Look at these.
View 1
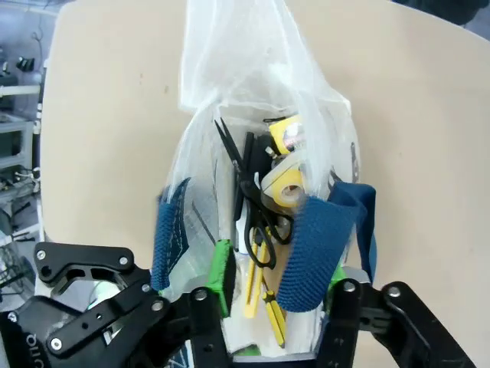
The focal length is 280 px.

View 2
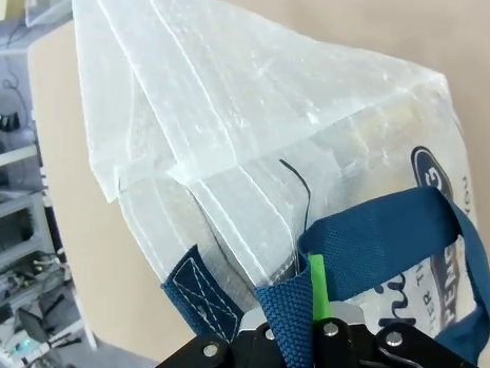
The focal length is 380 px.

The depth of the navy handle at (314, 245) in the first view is 10.6cm.
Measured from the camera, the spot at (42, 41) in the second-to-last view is 139.3cm away.
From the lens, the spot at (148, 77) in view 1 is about 42.2cm away.
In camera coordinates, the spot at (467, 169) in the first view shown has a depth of 29.9cm.
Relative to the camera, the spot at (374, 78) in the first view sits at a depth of 31.8cm.
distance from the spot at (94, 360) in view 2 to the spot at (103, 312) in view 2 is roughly 160.9cm
